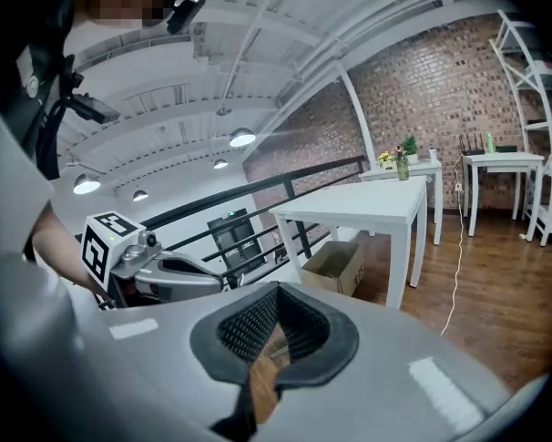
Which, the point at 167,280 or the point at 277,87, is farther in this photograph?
the point at 277,87

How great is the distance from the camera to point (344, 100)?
5.017 ft

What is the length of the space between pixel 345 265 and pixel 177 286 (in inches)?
49.35

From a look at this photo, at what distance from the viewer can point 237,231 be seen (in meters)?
6.36

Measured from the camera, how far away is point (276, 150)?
11.304 feet

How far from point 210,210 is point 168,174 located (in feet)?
7.18

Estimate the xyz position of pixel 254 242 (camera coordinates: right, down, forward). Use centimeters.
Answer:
(-105.6, 108.0, 672.5)

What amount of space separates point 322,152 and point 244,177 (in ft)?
13.32

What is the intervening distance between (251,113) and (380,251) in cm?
391.8

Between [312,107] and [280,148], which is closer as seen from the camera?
[312,107]

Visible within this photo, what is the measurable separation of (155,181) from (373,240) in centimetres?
634.7

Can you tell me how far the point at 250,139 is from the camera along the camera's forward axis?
2.29m

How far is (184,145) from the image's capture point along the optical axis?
3.23 m

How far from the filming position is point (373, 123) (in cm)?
139.7

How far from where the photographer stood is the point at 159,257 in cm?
15.9

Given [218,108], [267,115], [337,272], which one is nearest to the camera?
[337,272]

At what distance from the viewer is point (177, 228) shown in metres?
4.77

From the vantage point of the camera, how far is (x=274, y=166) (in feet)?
12.41

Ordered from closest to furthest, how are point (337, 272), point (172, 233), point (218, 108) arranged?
point (337, 272) < point (218, 108) < point (172, 233)

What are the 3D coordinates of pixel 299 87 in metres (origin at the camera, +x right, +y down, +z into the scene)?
(0.445, -2.668, 2.046)

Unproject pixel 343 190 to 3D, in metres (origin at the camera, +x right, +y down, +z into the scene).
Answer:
(0.414, -0.188, 0.776)

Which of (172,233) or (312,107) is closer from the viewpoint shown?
(312,107)

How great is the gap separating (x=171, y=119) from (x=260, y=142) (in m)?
2.69
